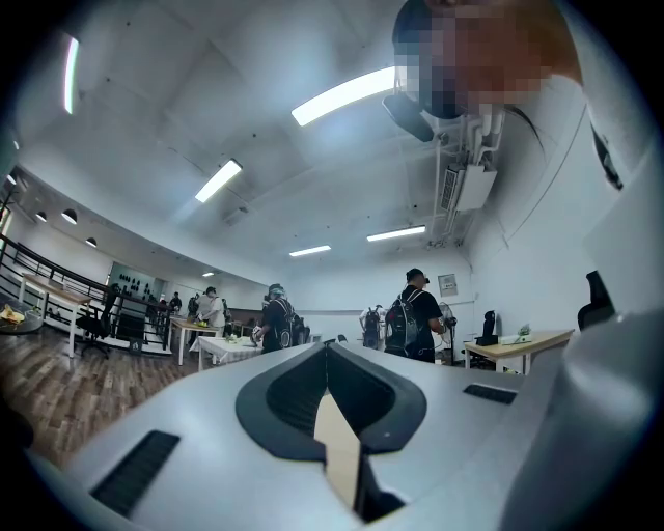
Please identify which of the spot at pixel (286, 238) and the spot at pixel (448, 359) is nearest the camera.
the spot at pixel (448, 359)
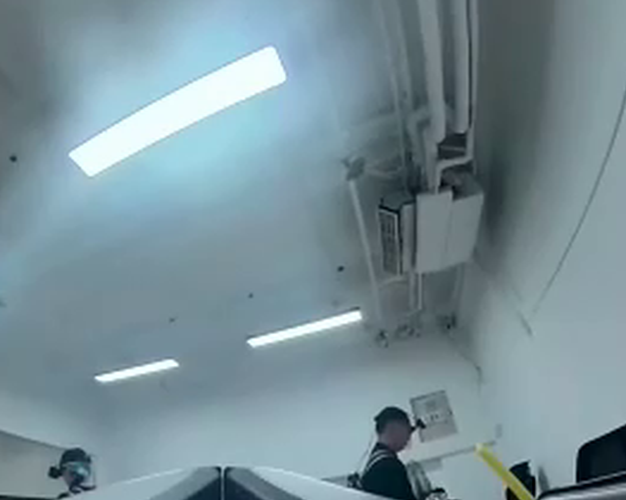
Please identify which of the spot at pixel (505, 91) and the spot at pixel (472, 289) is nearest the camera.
the spot at pixel (505, 91)
